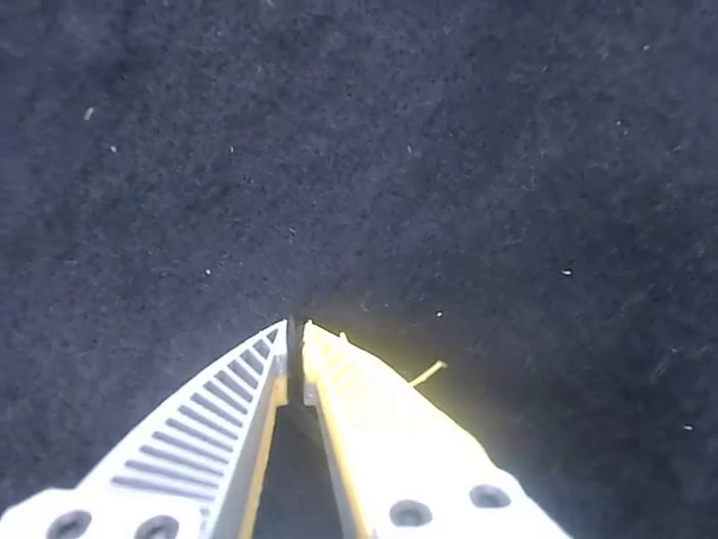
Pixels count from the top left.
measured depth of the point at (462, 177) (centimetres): 12.2
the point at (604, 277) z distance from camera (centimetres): 12.2
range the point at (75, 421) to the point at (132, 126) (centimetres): 7.1
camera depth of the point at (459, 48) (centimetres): 12.3
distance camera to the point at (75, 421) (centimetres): 12.0
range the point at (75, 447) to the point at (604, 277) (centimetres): 13.1
